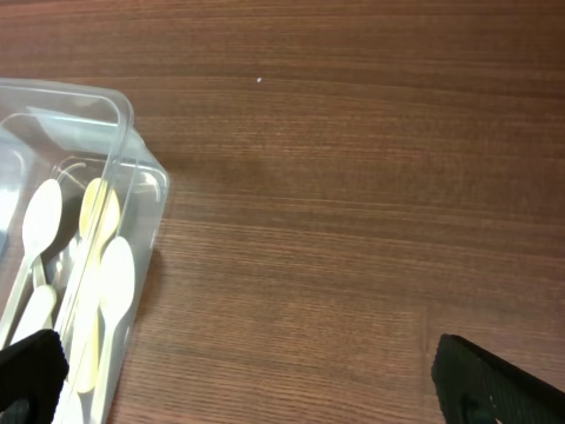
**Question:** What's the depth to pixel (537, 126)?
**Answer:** 29.9 centimeters

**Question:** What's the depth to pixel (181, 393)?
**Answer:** 26.1 centimeters

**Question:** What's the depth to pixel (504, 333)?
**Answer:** 25.9 centimeters

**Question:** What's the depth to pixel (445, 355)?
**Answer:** 9.4 centimeters

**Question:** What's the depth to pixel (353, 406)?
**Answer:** 25.2 centimeters

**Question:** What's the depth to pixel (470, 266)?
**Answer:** 27.3 centimeters

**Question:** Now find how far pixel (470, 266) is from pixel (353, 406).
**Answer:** 12.3 centimeters

